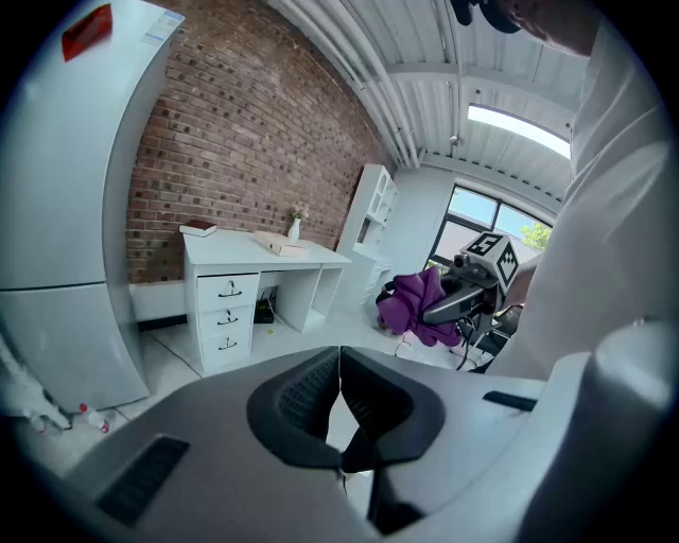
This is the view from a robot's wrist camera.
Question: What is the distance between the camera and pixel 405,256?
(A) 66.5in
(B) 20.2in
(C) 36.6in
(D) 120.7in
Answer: D

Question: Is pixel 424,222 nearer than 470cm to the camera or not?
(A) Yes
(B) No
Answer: A

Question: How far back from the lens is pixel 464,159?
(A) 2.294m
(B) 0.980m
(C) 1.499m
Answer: A

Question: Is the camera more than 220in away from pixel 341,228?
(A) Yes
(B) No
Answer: B

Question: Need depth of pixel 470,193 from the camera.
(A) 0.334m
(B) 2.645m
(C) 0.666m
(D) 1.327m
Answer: B

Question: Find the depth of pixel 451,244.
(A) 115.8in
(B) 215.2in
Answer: A

